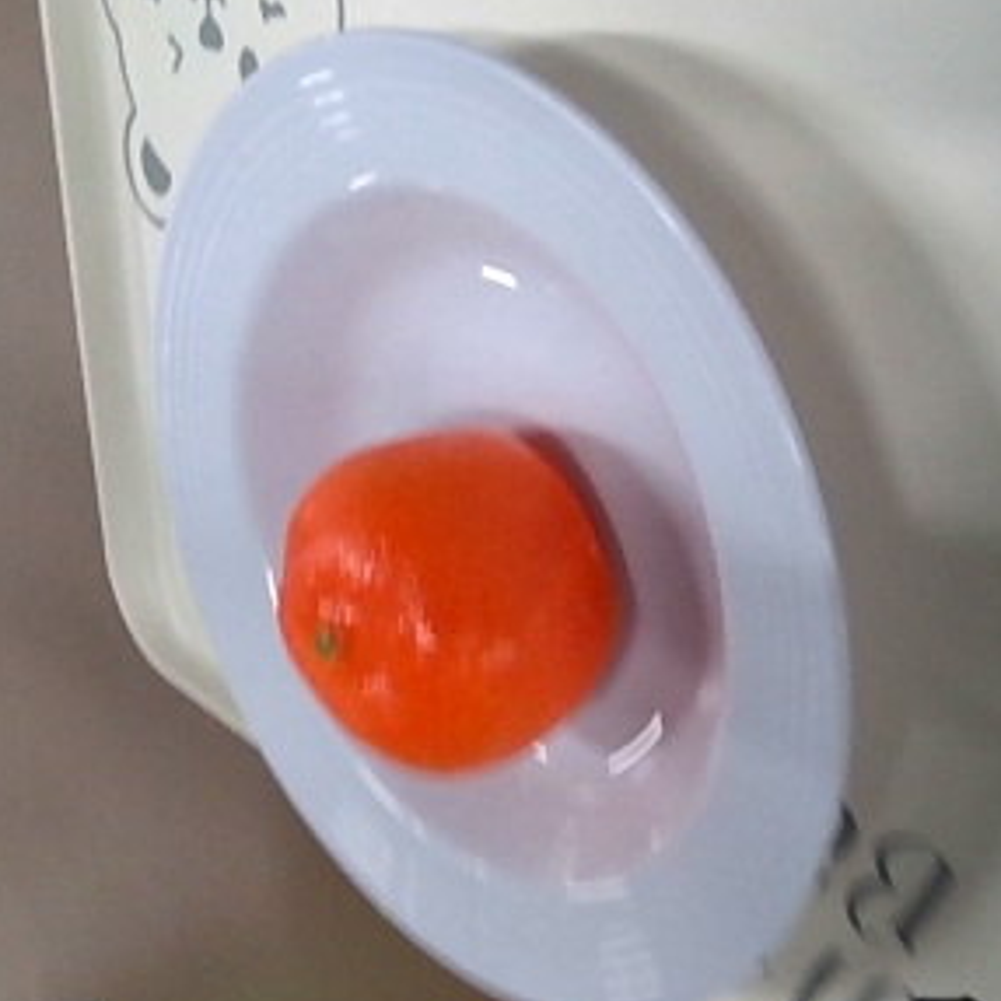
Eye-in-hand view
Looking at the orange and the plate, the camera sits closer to the plate.
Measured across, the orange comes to 7.4 cm.
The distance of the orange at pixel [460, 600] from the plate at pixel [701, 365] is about 7.8 cm.
